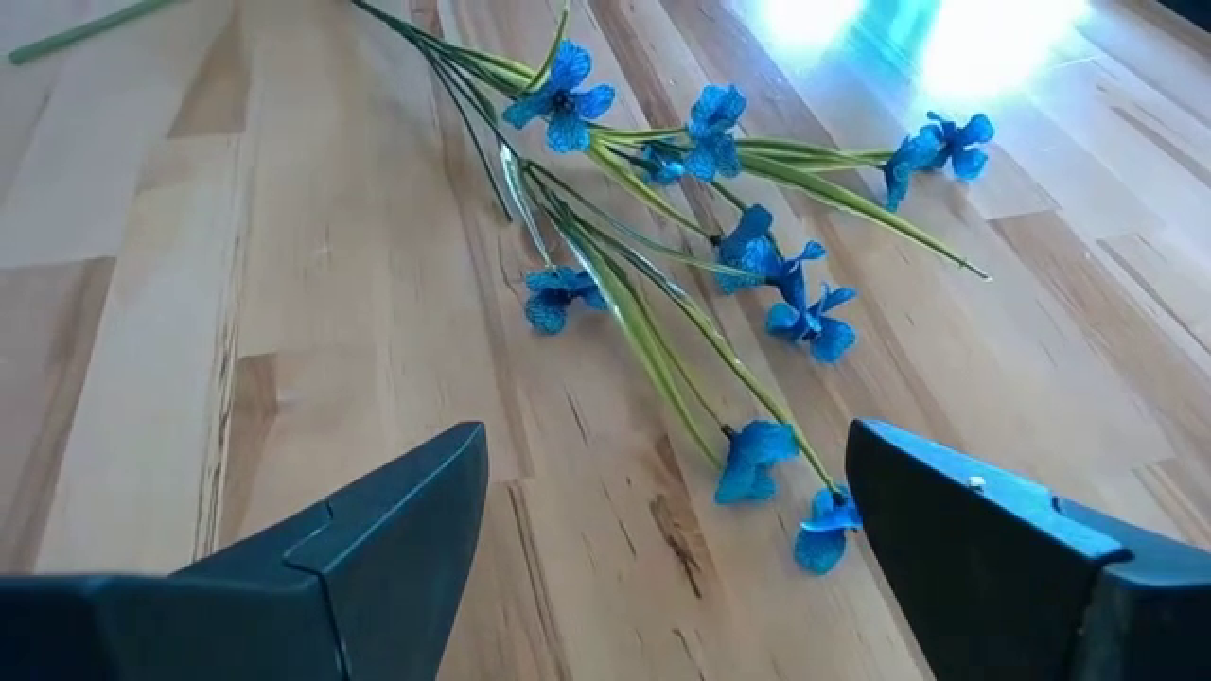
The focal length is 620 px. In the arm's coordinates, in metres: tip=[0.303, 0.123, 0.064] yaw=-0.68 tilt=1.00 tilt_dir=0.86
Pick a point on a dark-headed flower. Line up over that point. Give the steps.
Dark-headed flower: pixel (570, 106)
Spot straight below the gripper: (645, 576)
Error right in the picture ≈ -0.026 m
Error up in the picture ≈ 0.149 m
Picture right, in the arm's axes = (cos(yaw), sin(yaw)) = (cos(-0.68), sin(-0.68)) = (0.778, -0.629)
Picture up, in the arm's axes = (-sin(yaw), cos(yaw)) = (0.629, 0.778)
Move = error right × picture right + error up × picture up = -0.026 × (0.778, -0.629) + 0.149 × (0.629, 0.778) = (0.073, 0.132) m
Target = tip + move = (0.303, 0.123) + (0.073, 0.132) = (0.376, 0.255) m
Length of the move = √(0.073² + 0.132²) = 0.151 m
Lined up already (within 0.02 m)? 0.151 ≥ 0.02, so no
